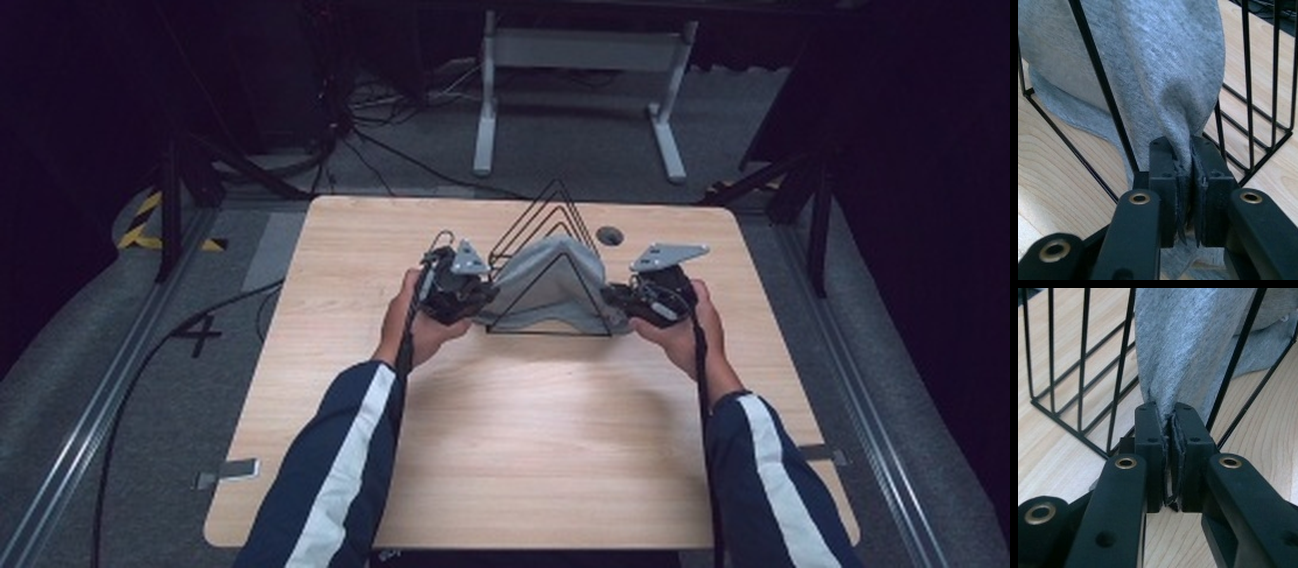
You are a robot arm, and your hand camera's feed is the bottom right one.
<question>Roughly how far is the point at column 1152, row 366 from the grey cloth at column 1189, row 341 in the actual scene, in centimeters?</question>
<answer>Straight line: 2.1 cm.</answer>
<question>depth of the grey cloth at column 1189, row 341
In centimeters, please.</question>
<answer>I'd estimate 11.6 cm.</answer>
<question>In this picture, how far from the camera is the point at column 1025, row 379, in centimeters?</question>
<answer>About 24.3 cm from the camera.</answer>
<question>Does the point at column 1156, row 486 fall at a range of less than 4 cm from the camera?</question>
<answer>No</answer>
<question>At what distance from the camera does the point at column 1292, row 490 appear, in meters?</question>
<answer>The camera is 0.173 m from the point at column 1292, row 490.</answer>
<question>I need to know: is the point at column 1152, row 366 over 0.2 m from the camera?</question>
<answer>No</answer>
